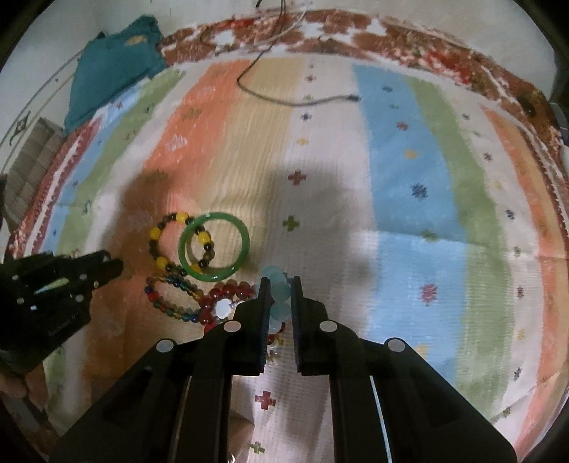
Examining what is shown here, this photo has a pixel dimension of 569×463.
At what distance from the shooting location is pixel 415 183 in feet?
0.718

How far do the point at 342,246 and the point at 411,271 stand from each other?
7.3 centimetres

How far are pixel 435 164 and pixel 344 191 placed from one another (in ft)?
0.480

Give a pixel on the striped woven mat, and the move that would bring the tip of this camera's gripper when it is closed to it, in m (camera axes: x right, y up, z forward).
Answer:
(409,178), offset (0.147, 0.101, 0.093)

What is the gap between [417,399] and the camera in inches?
1.58

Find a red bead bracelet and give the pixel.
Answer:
(228,294)

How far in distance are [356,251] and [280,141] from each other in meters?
0.164

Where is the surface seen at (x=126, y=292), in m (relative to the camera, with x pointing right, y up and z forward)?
(-0.178, -0.067, 0.195)

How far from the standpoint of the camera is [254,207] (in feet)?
0.737

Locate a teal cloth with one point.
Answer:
[114, 68]

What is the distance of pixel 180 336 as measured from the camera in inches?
7.01

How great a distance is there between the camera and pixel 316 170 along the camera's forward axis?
23.6 centimetres

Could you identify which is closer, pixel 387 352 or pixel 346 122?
pixel 387 352

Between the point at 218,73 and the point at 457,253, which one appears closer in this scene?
the point at 457,253

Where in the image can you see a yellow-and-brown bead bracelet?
[158, 246]

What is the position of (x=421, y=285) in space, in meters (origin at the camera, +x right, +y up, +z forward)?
(0.131, -0.050, 0.175)

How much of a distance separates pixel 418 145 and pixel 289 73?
10.39 inches

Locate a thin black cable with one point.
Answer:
(296, 104)

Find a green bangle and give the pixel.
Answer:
[213,246]

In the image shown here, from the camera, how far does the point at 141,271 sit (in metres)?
0.205

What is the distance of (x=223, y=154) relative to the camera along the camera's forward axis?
10.24 inches

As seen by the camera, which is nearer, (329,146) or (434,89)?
(329,146)

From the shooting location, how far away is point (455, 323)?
6.15 inches
